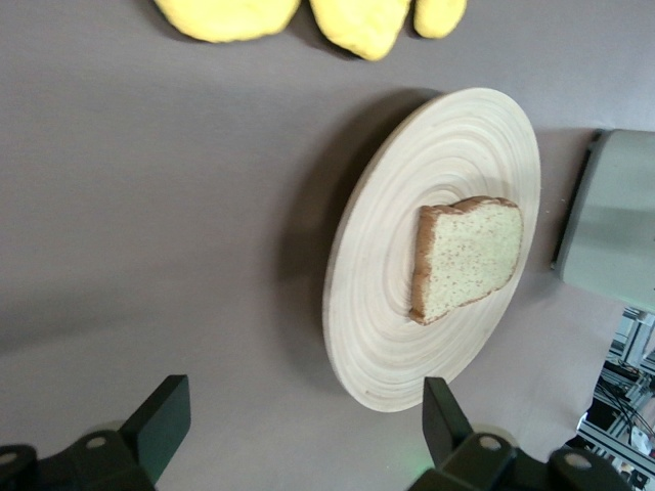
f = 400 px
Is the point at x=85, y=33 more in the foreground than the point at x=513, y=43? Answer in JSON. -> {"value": true}
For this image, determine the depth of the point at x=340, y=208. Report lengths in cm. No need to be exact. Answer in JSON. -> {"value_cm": 31}
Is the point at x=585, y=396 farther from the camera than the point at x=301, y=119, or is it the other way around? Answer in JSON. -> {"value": "point at x=585, y=396"}
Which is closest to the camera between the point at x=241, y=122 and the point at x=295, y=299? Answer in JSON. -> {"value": "point at x=241, y=122"}
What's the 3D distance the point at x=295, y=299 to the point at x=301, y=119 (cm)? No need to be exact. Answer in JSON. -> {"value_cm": 13}
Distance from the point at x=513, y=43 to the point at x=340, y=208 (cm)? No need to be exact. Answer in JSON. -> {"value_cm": 25}
